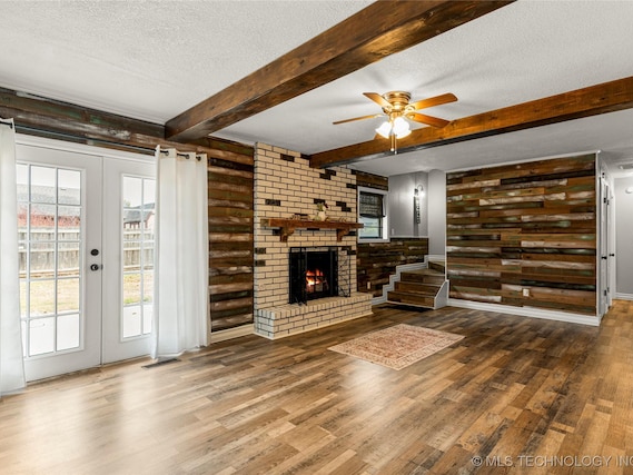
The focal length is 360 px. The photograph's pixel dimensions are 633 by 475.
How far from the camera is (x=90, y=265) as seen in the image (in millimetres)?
3592

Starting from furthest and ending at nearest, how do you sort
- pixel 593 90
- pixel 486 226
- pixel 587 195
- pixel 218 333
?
1. pixel 486 226
2. pixel 587 195
3. pixel 218 333
4. pixel 593 90

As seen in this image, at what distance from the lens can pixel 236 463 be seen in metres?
2.07

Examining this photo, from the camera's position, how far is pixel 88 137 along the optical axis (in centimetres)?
353

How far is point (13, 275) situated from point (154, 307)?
1243 mm

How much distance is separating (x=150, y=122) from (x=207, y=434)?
10.6 ft

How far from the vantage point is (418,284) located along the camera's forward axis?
688cm

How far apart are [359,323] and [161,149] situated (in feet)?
11.7

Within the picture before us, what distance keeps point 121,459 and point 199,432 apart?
46 centimetres

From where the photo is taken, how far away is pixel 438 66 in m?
2.67

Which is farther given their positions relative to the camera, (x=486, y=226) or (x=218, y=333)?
(x=486, y=226)

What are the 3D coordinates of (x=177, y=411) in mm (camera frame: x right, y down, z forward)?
(-1046, 1306, 2697)

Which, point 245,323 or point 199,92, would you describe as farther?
point 245,323

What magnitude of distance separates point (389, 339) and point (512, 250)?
302 cm

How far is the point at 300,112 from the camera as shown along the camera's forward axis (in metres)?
3.70

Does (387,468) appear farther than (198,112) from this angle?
No

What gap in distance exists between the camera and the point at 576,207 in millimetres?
5392

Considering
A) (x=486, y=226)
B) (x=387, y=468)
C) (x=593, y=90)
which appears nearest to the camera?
(x=387, y=468)

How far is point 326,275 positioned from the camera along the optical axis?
589 cm

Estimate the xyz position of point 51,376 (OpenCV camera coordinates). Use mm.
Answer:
(-2461, 1292, 3341)

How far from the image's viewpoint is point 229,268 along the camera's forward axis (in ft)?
15.1

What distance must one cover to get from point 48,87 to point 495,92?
3.89 m

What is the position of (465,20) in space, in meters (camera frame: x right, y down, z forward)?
(0.75, -1.09, 1.79)
